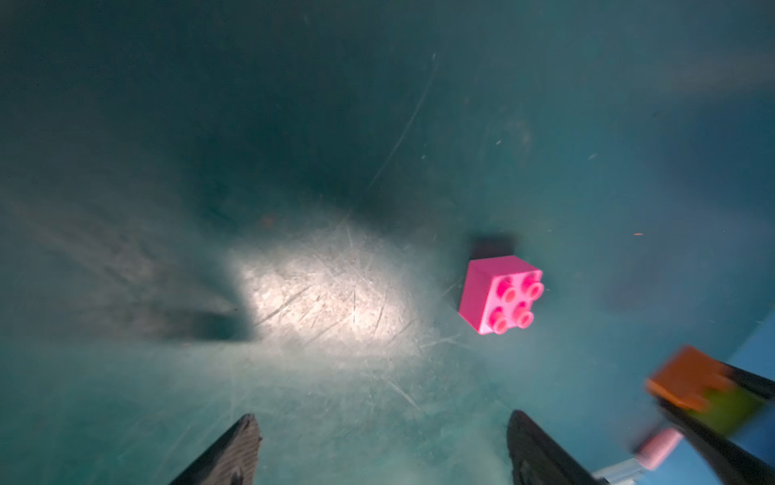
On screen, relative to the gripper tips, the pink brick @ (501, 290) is higher.
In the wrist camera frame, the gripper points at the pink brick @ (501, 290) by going up.
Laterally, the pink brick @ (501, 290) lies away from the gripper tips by 57 millimetres right.
